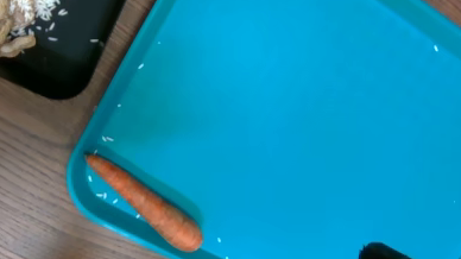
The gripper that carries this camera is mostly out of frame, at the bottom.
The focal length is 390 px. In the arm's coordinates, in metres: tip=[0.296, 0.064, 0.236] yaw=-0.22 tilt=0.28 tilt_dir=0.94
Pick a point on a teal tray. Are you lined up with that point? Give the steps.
Teal tray: pixel (314, 114)
Going straight down, the gripper lands at: (141, 105)
Error right in the image ≈ 0.155 m
Error up in the image ≈ -0.009 m
Image right, in the arm's axes = (cos(yaw), sin(yaw)) = (cos(-0.22), sin(-0.22)) = (0.976, -0.218)
Image up, in the arm's axes = (-sin(yaw), cos(yaw)) = (0.218, 0.976)
Move = error right × image right + error up × image up = 0.155 × (0.976, -0.218) + (-0.009) × (0.218, 0.976) = (0.149, -0.043) m
New position = tip + move = (0.296, 0.064) + (0.149, -0.043) = (0.445, 0.021) m
Length of the move = √(0.149² + (-0.043)²) = 0.155 m
Lined up (within 0.02 m)? 0.155 ≥ 0.02, so no
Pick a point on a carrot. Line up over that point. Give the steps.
Carrot: pixel (175, 226)
Going straight down, the gripper lands at: (141, 105)
Error right in the image ≈ 0.027 m
Error up in the image ≈ -0.101 m
Image right, in the arm's axes = (cos(yaw), sin(yaw)) = (cos(-0.22), sin(-0.22)) = (0.976, -0.218)
Image up, in the arm's axes = (-sin(yaw), cos(yaw)) = (0.218, 0.976)
Move = error right × image right + error up × image up = 0.027 × (0.976, -0.218) + (-0.101) × (0.218, 0.976) = (0.004, -0.104) m
New position = tip + move = (0.296, 0.064) + (0.004, -0.104) = (0.300, -0.040) m
Length of the move = √(0.004² + (-0.104)²) = 0.104 m
Lined up to begin with (within 0.02 m)? 0.104 ≥ 0.02, so no
